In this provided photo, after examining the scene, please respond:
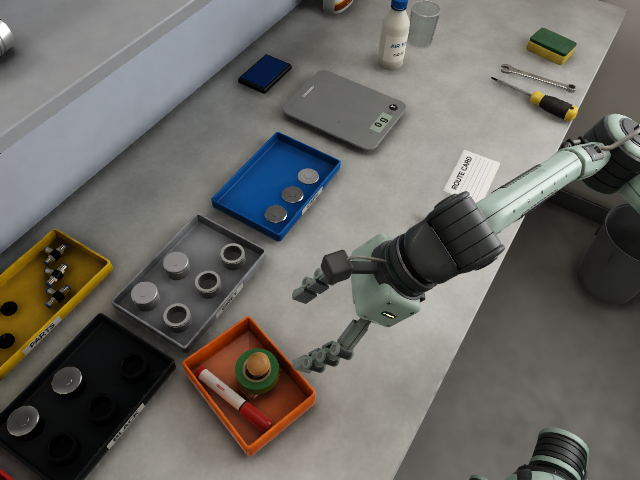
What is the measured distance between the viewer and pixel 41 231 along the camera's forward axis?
960 mm

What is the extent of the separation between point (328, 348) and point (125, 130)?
0.675 meters

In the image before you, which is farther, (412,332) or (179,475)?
(412,332)

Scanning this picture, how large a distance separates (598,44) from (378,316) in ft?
3.778

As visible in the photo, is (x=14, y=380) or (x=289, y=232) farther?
(x=289, y=232)

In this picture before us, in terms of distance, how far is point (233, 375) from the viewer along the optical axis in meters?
0.815

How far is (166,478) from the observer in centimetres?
73.1

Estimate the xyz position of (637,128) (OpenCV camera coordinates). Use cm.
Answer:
(40.0, -14.1, 69.7)

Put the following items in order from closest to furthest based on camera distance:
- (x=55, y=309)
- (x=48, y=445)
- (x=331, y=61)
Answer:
(x=48, y=445) < (x=55, y=309) < (x=331, y=61)

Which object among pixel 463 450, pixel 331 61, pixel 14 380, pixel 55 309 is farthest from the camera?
pixel 463 450

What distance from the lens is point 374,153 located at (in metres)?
1.106

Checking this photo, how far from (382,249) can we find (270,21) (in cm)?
95.1

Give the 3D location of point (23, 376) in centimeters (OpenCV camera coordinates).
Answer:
(-43.2, 19.9, 80.6)

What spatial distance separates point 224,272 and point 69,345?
25.6 centimetres

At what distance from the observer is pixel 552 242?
200.3cm

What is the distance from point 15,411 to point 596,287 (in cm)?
171.1

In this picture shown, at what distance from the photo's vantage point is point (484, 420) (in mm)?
1606

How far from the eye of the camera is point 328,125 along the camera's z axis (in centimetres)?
112.3

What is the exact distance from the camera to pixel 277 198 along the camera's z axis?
1.021 meters

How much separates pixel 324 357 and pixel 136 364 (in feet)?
1.136

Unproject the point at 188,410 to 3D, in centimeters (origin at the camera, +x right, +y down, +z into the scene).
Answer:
(-18.7, 24.2, 78.6)

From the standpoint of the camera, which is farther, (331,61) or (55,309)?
(331,61)

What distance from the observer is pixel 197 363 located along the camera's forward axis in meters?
0.817
